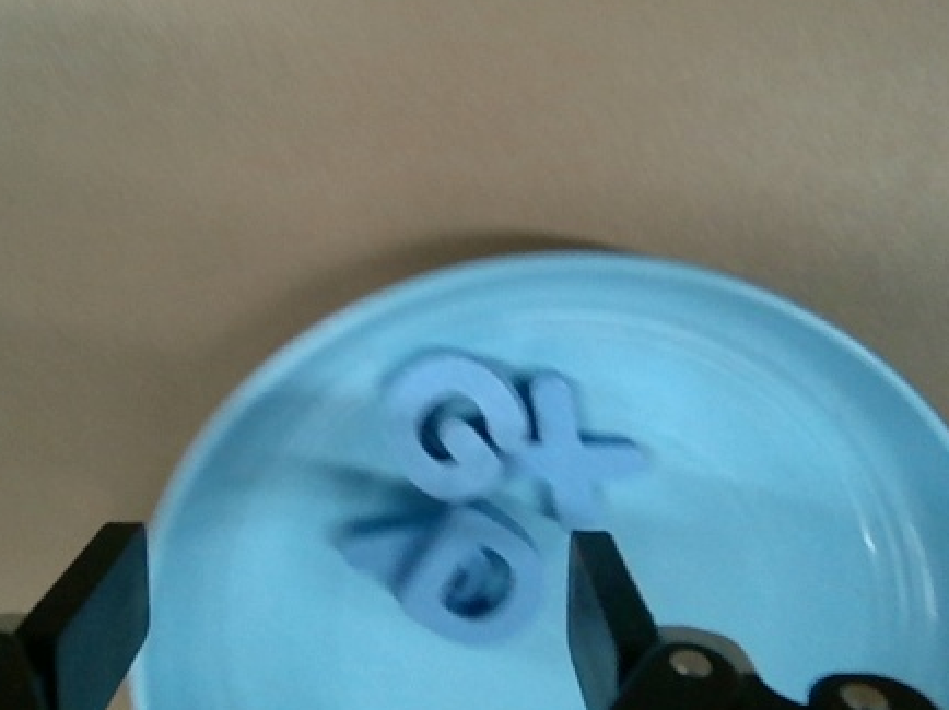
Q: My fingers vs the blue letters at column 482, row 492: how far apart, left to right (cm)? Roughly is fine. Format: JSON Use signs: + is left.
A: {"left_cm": -3}
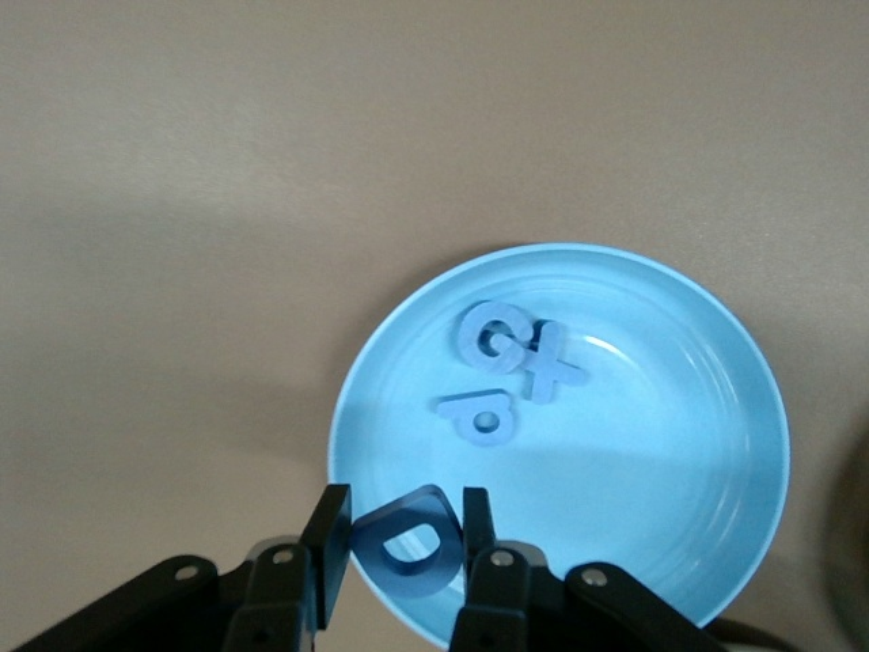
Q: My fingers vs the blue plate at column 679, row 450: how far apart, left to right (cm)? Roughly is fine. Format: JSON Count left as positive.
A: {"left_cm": -12}
